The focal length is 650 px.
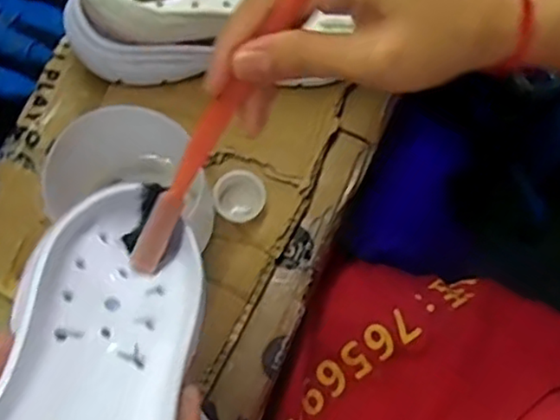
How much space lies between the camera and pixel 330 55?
10.46 inches

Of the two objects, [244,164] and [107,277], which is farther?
[244,164]

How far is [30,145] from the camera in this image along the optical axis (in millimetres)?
484

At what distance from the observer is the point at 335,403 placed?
49.0 centimetres

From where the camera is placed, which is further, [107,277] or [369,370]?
[369,370]

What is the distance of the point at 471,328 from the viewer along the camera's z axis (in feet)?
1.633

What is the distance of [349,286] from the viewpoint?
518 millimetres

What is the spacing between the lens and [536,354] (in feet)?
1.497

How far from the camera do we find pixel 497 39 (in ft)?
0.897

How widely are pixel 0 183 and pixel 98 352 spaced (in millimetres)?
247

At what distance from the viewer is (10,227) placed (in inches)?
18.22

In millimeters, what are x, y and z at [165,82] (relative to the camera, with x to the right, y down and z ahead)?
(-84, -93, 483)

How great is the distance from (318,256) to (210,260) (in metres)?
0.078

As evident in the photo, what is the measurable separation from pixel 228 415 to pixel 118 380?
17.5 cm

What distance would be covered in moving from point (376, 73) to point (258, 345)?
0.238 meters

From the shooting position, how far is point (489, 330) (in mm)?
495

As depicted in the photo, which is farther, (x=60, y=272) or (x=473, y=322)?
(x=473, y=322)

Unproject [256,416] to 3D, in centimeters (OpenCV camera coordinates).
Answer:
(-1.6, 13.9, 43.4)

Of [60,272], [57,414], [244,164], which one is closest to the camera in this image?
[57,414]

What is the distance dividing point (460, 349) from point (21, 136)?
1.184 feet

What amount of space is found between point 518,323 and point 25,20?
47.7cm

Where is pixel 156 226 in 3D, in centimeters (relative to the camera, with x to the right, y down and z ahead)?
(-5.9, 0.8, 31.0)

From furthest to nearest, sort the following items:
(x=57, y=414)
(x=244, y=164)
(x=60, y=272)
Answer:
(x=244, y=164) > (x=60, y=272) > (x=57, y=414)
